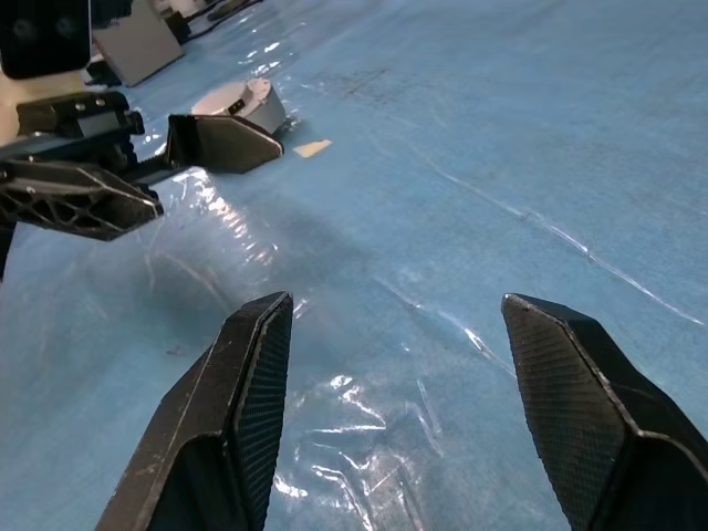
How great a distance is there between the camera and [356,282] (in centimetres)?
21.9

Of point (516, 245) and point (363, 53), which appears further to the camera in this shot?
point (363, 53)

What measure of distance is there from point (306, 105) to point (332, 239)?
209 millimetres

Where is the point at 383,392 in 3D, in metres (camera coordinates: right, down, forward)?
(0.014, 0.050, 0.171)

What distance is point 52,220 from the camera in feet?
0.512

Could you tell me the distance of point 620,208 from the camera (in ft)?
0.635

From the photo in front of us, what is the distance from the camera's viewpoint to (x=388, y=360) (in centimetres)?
18.1

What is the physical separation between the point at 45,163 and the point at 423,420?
16.2 centimetres

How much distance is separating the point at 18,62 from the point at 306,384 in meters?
0.175

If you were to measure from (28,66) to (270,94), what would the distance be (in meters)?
0.181

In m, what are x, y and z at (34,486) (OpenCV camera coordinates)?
(-0.152, 0.108, 0.212)

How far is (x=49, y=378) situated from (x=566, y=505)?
11.79 inches

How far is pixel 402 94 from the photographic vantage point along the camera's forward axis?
1.166 ft

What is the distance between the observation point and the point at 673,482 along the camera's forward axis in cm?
5.7

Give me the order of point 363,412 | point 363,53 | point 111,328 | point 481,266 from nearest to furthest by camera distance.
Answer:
point 363,412 → point 481,266 → point 111,328 → point 363,53

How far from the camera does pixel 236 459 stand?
0.062 metres

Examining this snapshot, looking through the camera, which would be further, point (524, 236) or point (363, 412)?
point (524, 236)

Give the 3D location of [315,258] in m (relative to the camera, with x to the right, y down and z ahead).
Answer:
(-0.018, -0.004, 0.248)

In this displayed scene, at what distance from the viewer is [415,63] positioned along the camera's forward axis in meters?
0.389

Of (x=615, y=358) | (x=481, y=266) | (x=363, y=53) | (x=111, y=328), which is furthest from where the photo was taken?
(x=363, y=53)

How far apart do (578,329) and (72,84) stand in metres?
0.219

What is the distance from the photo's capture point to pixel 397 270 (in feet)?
0.707

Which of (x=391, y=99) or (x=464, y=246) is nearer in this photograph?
(x=464, y=246)
